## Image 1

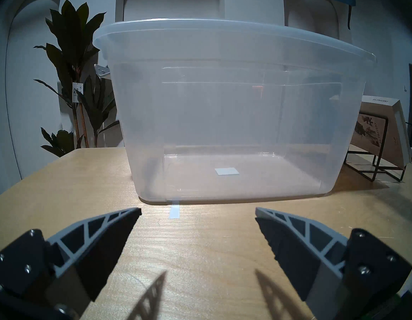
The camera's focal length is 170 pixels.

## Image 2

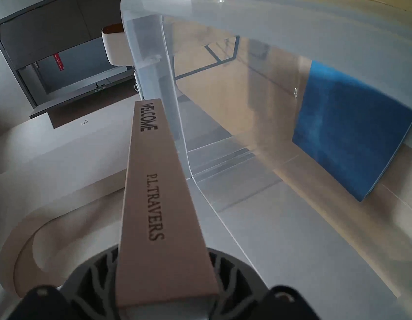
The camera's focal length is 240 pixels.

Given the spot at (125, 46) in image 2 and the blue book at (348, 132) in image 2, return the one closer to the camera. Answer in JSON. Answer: {"result": "blue book at (348, 132) in image 2"}
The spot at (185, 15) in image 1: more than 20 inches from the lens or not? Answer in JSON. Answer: {"result": true}
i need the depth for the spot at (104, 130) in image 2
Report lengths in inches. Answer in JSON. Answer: {"result_in": 95.3}
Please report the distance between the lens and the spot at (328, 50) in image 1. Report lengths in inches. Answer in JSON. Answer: {"result_in": 7.2}
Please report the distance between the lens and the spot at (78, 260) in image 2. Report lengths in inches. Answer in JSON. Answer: {"result_in": 59.2}
